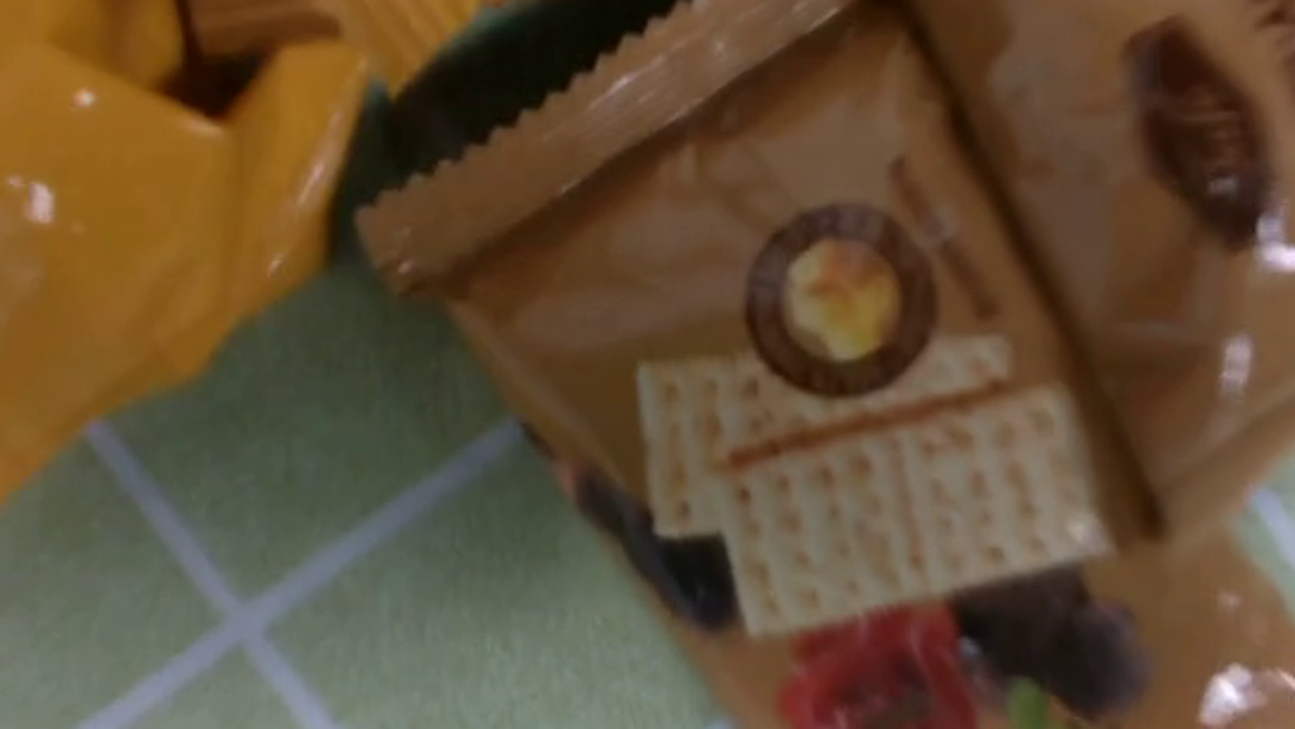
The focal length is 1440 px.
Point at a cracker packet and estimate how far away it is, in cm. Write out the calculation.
Location: (732, 268)
Edges: (721, 701), (1119, 444)
Apparent span = √((1119 − 721)² + (701 − 444)²) = 474 px
Physical span ≈ 4.7 cm
Distance from the camera = focal length × physical span / apparent span = 1440 × 4.7 / 474 = 14.3 cm
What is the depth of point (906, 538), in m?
0.141
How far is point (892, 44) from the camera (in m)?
0.143
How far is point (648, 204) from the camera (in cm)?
14.3
